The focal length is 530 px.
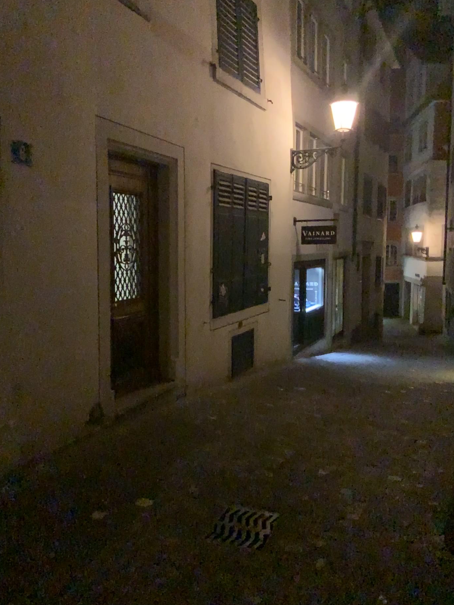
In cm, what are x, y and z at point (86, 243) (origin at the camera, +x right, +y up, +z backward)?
(-124, 52, -462)

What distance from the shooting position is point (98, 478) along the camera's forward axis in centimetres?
395

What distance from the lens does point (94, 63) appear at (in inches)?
178

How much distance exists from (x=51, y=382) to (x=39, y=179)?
162 cm

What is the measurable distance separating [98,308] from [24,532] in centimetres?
215

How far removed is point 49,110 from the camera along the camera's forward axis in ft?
13.3

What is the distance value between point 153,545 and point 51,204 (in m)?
2.61

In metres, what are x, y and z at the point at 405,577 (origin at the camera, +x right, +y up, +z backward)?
(0.92, -1.42, -2.73)

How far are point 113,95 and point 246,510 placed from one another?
12.2 feet

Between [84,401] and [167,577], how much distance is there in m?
2.31

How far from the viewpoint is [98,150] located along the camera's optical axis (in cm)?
469

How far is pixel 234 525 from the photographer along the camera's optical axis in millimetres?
3342

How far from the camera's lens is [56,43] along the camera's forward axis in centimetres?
407

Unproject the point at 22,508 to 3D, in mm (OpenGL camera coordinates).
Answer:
(-1312, -1318, -3399)

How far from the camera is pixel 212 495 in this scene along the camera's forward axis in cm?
374

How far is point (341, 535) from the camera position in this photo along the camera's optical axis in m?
3.16

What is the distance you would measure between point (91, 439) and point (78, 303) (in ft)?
3.92

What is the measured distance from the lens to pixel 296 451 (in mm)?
4578
